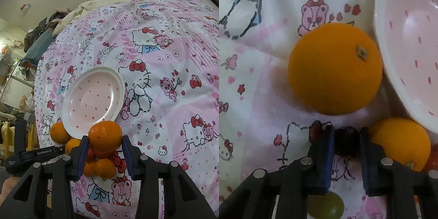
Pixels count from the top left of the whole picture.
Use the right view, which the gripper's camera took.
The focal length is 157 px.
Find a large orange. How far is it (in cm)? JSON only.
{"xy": [335, 68], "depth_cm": 8.0}
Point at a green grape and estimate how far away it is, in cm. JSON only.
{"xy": [326, 207], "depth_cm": 9.6}
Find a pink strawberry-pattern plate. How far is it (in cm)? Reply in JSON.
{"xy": [430, 49], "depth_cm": 16.6}
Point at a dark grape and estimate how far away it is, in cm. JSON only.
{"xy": [346, 139], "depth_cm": 11.0}
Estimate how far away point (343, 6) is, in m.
0.123
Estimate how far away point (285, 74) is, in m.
0.107
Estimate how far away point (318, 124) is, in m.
0.116
